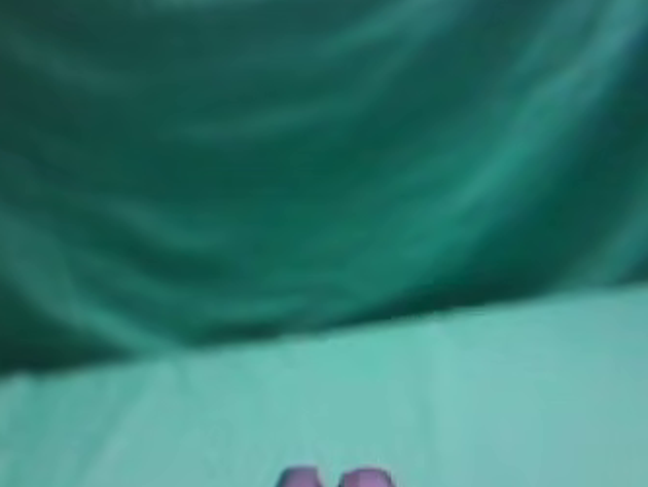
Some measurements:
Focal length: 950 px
In this image, is the surface at <283, 217> over 60 in away from the camera? Return JSON. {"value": false}
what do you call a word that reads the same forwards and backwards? It's called a palindrome.
Given 20 in, is the draped green backdrop at <290, 73> nearer the camera than that? Return JSON. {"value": false}
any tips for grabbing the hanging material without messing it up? Pinch a fold gently, don't yank
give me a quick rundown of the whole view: A dark green sheet with soft folds hangs across the upper part of the view, above a paler mint-green surface. Two purplish tips poke in at the bottom edge, probably the gripper's fingers. Nothing else is sitting on the surface, and the picture is a bit blurry.
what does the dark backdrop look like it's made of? It looks like fabric, going by the soft folds.
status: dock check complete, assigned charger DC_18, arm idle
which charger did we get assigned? The assigned charger is DC_18.
